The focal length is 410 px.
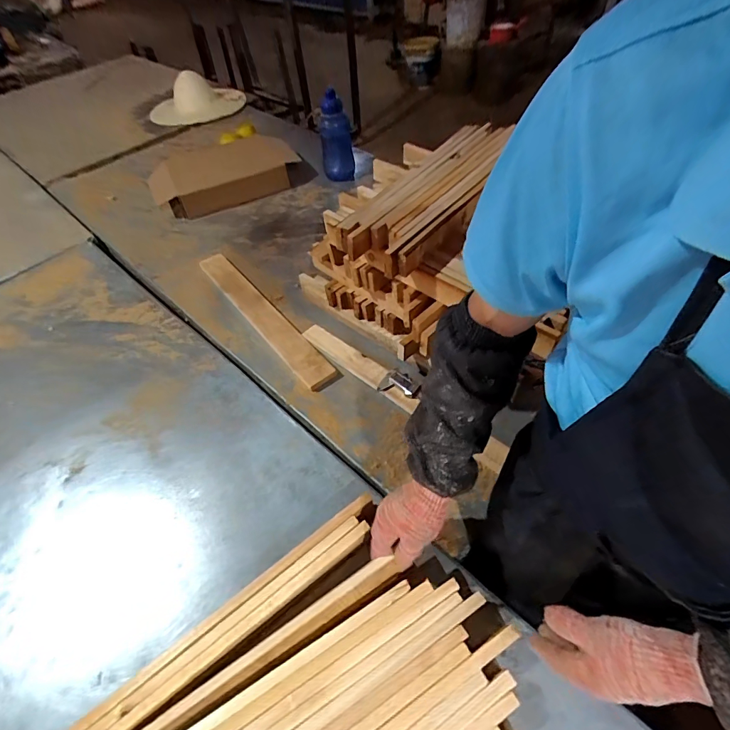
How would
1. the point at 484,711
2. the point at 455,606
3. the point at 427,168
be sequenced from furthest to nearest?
the point at 427,168
the point at 455,606
the point at 484,711

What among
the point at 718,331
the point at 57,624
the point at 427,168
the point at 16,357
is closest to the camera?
the point at 718,331

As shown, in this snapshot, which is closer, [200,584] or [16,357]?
[200,584]

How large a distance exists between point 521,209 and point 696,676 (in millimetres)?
421

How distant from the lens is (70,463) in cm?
77.2

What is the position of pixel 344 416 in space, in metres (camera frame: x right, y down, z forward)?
(-0.039, 0.100, 0.798)

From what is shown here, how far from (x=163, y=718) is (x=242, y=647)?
0.108 m

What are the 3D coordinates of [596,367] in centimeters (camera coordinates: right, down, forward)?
(15.7, 0.2, 27.8)

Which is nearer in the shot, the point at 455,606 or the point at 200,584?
the point at 455,606

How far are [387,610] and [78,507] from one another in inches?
22.35

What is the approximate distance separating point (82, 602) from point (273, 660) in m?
0.342

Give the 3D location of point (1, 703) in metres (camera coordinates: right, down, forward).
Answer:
(-0.495, 0.461, 0.559)

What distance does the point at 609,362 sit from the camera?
0.877ft

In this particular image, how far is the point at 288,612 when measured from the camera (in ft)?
1.841

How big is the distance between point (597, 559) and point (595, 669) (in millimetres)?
101

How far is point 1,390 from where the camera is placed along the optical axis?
34.80 inches

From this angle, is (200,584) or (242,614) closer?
(242,614)

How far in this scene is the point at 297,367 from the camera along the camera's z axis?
2.877 feet

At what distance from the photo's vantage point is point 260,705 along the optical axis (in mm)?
491

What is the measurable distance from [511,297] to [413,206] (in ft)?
1.560

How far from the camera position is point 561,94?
0.749ft

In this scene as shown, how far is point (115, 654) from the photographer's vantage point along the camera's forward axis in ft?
1.924

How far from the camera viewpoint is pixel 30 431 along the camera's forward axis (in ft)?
2.668
